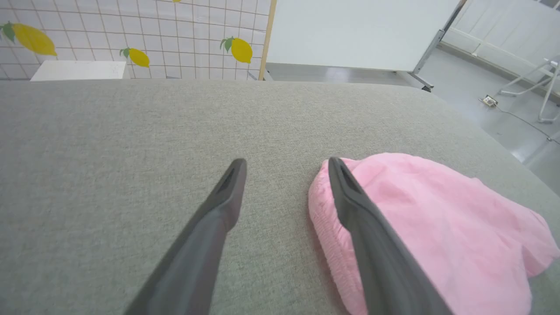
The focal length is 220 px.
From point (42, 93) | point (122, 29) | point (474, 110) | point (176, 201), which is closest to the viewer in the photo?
point (176, 201)

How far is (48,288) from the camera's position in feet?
0.371

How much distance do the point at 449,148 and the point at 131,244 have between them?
0.418m

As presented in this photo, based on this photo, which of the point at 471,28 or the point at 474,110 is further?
the point at 471,28

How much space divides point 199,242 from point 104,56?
83.1 cm

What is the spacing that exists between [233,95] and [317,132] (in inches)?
5.00

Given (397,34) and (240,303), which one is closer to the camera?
(240,303)

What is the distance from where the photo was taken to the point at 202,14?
65.1 cm

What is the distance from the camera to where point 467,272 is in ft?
0.555

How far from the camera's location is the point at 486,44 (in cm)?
244.6

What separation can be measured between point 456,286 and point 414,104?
0.361 m

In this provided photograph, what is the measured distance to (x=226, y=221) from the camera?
0.265 ft

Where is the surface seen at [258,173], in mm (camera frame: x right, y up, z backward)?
(-19, -23, -205)

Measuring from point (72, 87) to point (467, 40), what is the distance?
372.8 centimetres

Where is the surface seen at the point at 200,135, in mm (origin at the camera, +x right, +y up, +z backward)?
(-81, 14, -223)

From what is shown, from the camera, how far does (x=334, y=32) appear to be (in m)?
1.036

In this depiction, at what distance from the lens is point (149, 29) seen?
633mm

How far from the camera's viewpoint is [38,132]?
0.183m

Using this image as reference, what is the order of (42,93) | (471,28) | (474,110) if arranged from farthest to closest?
(471,28) → (474,110) → (42,93)

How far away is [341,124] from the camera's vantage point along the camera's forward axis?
29.8 cm

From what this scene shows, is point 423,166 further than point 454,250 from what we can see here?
Yes

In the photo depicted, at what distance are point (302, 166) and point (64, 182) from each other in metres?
0.201

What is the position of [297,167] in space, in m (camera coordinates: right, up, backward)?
(0.020, -0.019, -0.222)
